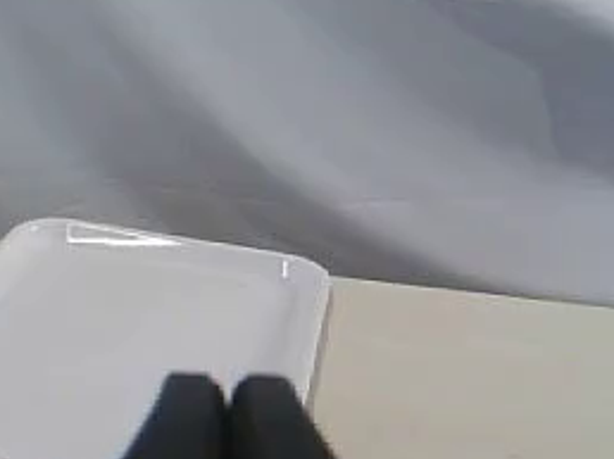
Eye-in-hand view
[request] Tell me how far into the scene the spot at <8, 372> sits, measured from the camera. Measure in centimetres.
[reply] 57.5 cm
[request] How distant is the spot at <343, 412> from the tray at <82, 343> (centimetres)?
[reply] 14.0 cm
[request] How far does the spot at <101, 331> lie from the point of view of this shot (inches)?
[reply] 24.6 in
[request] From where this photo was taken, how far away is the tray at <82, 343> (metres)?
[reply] 0.609 m
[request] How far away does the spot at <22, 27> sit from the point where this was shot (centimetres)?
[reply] 122.8 cm
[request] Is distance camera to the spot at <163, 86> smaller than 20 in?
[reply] nope
